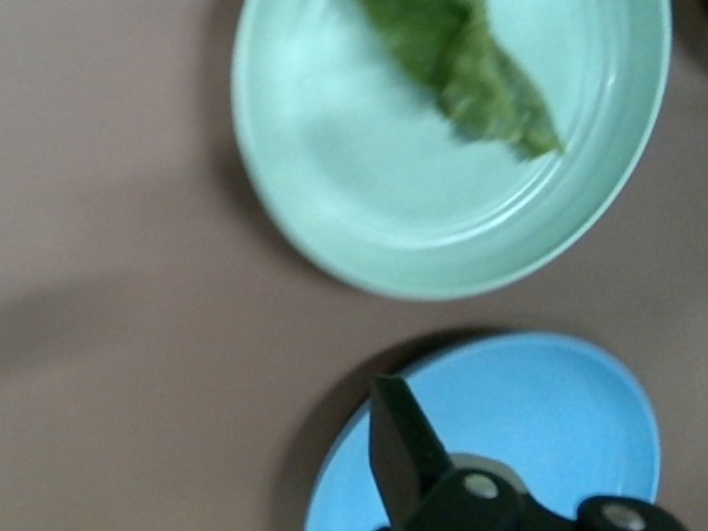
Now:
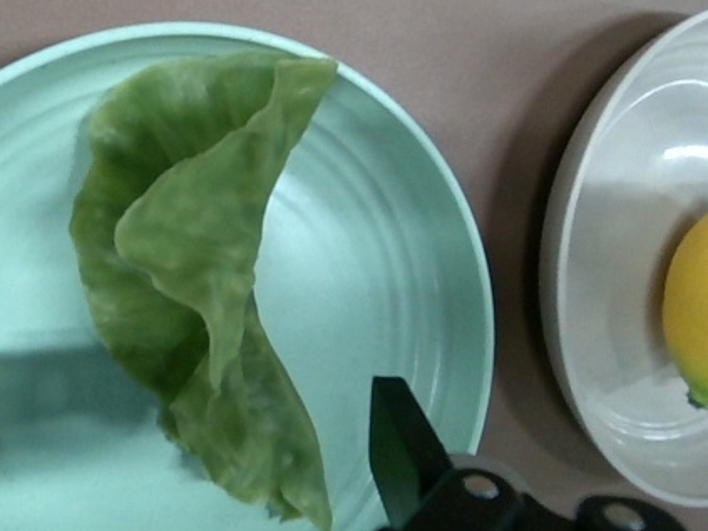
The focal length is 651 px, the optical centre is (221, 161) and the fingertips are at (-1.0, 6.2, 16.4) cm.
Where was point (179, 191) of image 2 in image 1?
out of view
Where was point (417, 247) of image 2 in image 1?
out of view
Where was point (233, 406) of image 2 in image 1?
[486, 81]
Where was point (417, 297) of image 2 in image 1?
out of view
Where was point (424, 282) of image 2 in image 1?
out of view
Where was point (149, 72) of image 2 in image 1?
out of view
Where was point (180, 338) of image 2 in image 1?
[440, 48]
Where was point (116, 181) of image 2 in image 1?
out of view
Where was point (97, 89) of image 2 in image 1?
out of view
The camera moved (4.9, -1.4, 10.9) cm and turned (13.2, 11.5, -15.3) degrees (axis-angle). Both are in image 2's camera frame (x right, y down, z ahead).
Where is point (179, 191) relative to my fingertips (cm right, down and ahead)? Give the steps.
Same point in image 1: out of view, so can't triangulate
Estimated depth ≈ 15.0 cm
Right of the camera = (x - centre x) · depth / focal length = (179 - 221) · 15.0 / 651 = -1.0 cm
Down from the camera = (y - centre y) · depth / focal length = (191 - 161) · 15.0 / 651 = 0.7 cm
Offset = (right, down, depth) - fingertips = (-1.0, 0.7, 15.0) - (-1.0, 6.2, 16.4) = (0.0, -5.5, -1.4) cm
If I closed now, would that point be between the fingertips? no
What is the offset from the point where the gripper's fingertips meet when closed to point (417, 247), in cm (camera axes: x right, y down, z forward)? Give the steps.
Same point in image 1: out of view, so can't triangulate
Estimated depth ≈ 21.0 cm
Right of the camera = (x - centre x) · depth / focal length = (417 - 221) · 21.0 / 651 = 6.3 cm
Down from the camera = (y - centre y) · depth / focal length = (247 - 161) · 21.0 / 651 = 2.8 cm
Offset = (right, down, depth) - fingertips = (6.3, 2.8, 21.0) - (-1.0, 6.2, 16.4) = (7.3, -3.4, 4.6) cm
If I closed now, would that point be between the fingertips? no
